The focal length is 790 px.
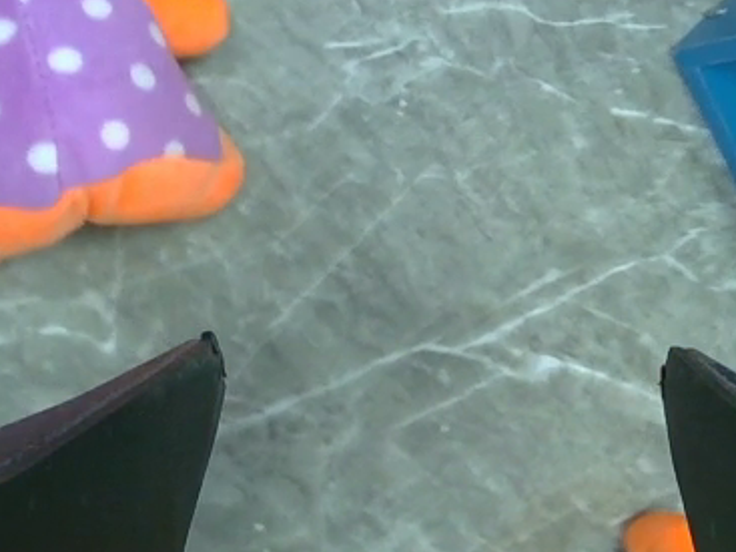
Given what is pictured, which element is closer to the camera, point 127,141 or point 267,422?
point 127,141

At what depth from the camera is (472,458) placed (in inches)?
14.16

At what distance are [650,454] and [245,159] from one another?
262mm

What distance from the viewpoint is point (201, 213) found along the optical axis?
0.902ft

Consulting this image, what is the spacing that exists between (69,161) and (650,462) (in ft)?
1.072

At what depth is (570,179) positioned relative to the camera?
36.9 cm

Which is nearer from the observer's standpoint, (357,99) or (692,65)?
(357,99)

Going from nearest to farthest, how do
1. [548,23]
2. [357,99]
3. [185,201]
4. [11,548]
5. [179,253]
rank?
1. [11,548]
2. [185,201]
3. [179,253]
4. [357,99]
5. [548,23]

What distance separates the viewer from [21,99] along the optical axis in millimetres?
208

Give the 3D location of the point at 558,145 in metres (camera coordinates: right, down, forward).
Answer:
(0.091, -0.062, 0.365)

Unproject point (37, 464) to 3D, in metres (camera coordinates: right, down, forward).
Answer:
(-0.037, 0.021, 0.093)

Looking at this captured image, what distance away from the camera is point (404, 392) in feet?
1.124

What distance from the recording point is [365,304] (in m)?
0.332

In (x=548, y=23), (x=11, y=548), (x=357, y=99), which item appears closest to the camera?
(x=11, y=548)

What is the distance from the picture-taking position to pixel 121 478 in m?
0.114

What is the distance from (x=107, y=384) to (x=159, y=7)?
0.508 ft

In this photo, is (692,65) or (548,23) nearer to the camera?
(548,23)

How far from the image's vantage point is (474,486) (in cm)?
36.1

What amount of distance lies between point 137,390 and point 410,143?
0.759 ft

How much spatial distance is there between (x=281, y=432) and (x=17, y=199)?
148mm

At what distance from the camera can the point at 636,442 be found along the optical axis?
15.82 inches

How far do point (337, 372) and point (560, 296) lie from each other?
0.117m

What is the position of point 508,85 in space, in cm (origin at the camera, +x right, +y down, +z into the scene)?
(6.4, -8.7, 35.1)
